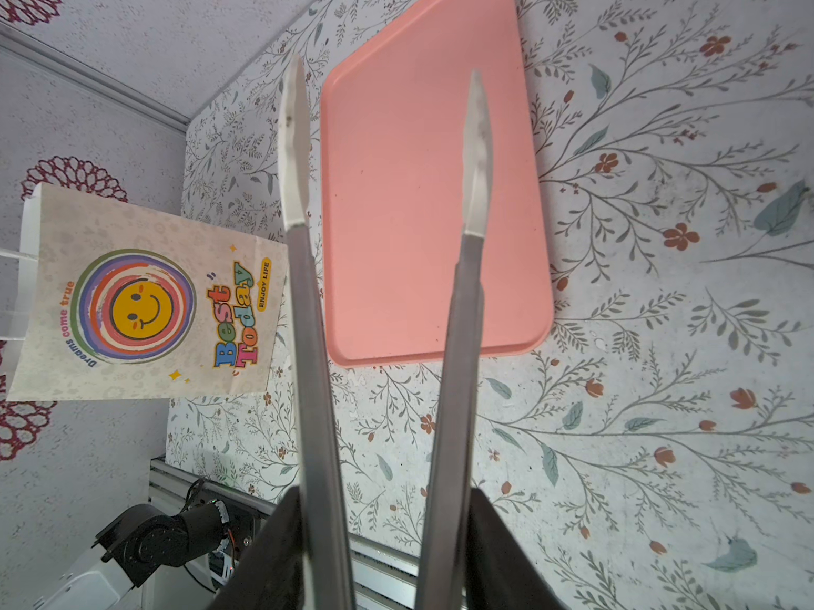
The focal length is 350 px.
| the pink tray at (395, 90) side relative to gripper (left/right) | Right. |
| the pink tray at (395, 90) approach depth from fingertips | 0.424 metres. |
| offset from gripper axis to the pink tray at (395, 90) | Right 0.016 metres, up 0.115 metres. |
